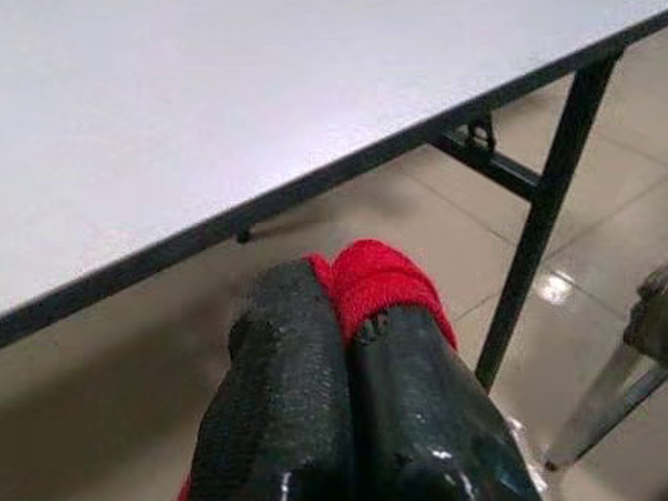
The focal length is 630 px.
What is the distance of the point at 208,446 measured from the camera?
0.210 feet

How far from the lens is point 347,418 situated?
0.07 meters

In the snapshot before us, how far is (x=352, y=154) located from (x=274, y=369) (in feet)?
0.79

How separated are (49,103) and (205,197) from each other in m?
0.12

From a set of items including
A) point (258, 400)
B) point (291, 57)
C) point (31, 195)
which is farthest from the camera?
point (291, 57)

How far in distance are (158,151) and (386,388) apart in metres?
0.25

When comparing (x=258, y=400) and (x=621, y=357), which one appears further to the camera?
(x=621, y=357)

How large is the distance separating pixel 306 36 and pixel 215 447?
368 mm

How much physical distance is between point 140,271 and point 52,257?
0.110ft

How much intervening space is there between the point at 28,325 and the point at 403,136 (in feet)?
0.65

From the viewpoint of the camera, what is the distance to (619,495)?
3.147 feet

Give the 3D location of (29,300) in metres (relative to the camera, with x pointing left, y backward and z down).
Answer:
(0.109, -0.216, 0.018)

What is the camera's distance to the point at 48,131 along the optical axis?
29.3cm

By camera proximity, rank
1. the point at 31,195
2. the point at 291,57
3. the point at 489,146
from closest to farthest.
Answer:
the point at 31,195 < the point at 291,57 < the point at 489,146

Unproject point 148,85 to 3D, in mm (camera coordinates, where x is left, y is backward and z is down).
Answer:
(101, -333, -90)

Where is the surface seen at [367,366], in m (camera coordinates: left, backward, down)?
(-0.004, -0.071, 0.013)

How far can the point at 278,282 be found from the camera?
8.4cm

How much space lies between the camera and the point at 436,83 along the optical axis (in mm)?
360

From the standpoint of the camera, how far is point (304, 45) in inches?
15.12

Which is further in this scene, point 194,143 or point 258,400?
point 194,143

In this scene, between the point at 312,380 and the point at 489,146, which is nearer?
the point at 312,380

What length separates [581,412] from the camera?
0.86 meters

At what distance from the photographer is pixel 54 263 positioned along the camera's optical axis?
231mm
